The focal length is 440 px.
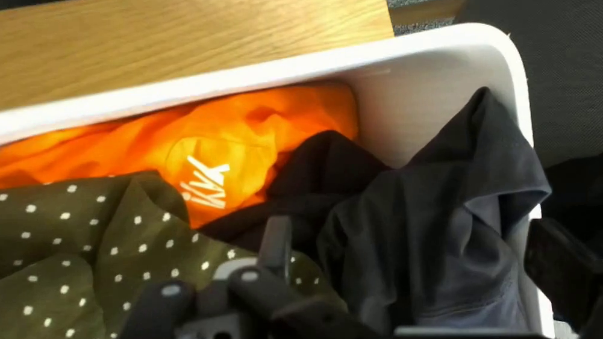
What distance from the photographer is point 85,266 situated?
214 mm

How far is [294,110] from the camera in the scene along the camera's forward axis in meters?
0.267

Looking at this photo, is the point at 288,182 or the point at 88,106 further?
the point at 288,182

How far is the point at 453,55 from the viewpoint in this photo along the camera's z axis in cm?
17.5

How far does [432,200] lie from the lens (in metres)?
0.200

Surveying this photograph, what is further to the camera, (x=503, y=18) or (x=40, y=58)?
(x=503, y=18)

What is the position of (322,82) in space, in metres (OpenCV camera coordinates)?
(0.014, -0.056, 0.287)

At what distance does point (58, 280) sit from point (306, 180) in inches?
5.18

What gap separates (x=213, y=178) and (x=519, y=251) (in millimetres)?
159

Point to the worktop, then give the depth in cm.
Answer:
(181,42), 26.9 cm

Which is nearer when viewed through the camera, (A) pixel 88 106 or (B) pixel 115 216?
(A) pixel 88 106

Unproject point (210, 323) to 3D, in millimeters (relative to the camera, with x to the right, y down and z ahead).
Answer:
(-22, 38, 111)

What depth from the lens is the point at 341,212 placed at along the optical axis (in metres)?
0.237

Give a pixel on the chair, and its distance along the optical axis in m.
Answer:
(602, 65), 0.379 m

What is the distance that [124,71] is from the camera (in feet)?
0.857

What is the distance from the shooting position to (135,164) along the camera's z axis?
0.244 metres

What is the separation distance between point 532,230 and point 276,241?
0.091 metres

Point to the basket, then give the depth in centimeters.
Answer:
(211, 87), 13.1 centimeters

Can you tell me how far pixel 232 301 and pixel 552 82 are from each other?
431 mm

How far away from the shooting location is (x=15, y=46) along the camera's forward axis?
244mm
